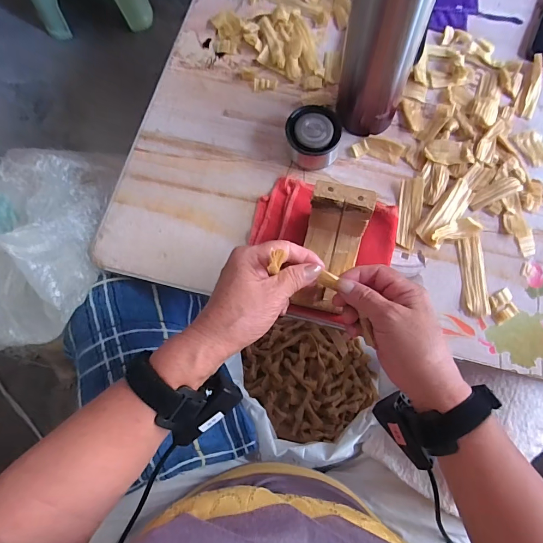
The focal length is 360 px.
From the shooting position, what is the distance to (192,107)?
50.2 cm

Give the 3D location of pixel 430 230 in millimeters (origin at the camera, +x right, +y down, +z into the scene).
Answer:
(187, -44, 407)

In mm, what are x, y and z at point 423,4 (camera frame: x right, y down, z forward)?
(137, -231, 336)

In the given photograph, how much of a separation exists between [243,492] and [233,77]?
492 millimetres

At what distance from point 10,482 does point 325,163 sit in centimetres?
42.0

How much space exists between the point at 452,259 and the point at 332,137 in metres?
0.20

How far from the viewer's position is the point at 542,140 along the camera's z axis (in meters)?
0.45

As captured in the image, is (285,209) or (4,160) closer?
(285,209)

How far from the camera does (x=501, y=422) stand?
0.36m

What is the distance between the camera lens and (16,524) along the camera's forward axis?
9.01 inches

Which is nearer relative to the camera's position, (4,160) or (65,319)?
(65,319)

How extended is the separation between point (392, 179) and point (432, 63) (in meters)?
0.19

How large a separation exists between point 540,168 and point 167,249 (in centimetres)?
47.2

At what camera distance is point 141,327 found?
0.42m

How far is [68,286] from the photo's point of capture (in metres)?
0.39

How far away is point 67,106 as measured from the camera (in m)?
1.18

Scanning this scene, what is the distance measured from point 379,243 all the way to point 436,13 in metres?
0.36

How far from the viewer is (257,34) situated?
0.52m

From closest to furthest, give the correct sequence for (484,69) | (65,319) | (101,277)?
1. (65,319)
2. (101,277)
3. (484,69)

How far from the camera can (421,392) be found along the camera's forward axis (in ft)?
0.88

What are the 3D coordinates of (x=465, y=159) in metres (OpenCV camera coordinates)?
(0.239, -0.133, 0.434)

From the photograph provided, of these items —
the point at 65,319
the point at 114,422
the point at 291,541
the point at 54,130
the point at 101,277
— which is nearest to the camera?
the point at 291,541

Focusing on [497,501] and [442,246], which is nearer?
[497,501]
